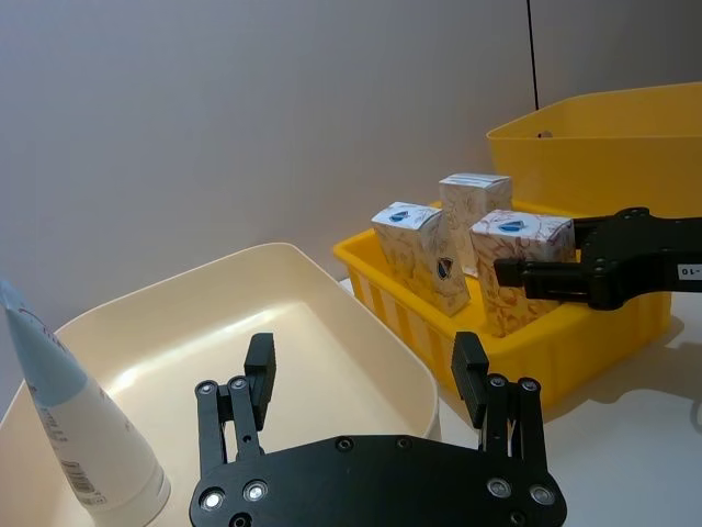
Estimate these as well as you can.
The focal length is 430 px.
range offset the cream plastic bin located at [362, 350] behind the point at [554, 320] (centimeters) = 8.1
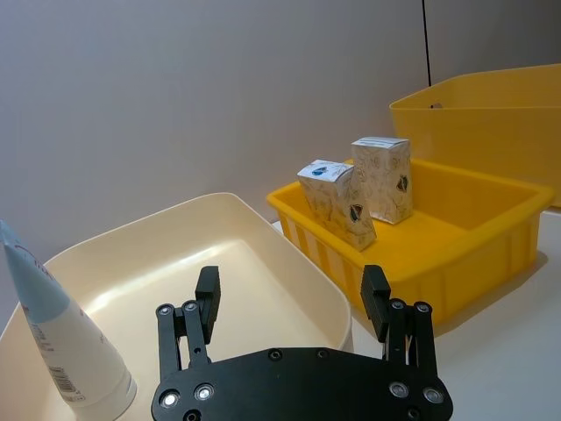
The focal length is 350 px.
range offset the point at [343, 275] behind the tube located at [53, 352] (centimeters) = 8.4
